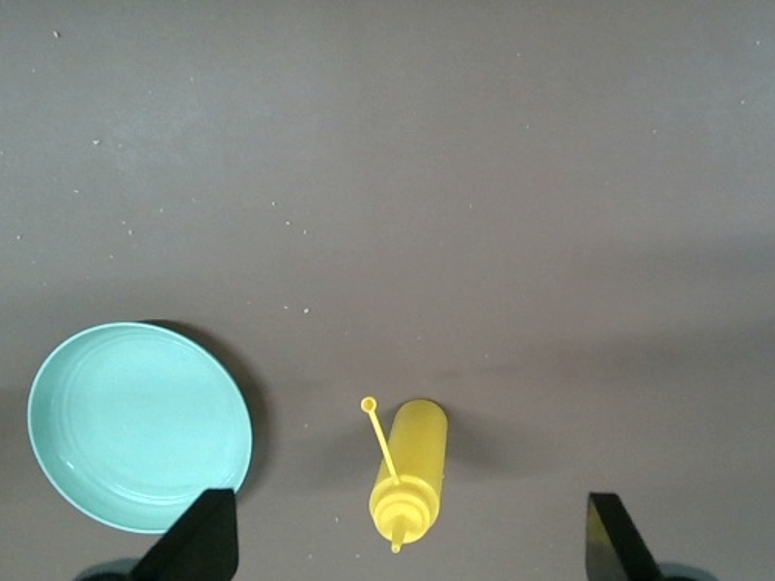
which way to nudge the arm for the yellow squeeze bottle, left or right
left
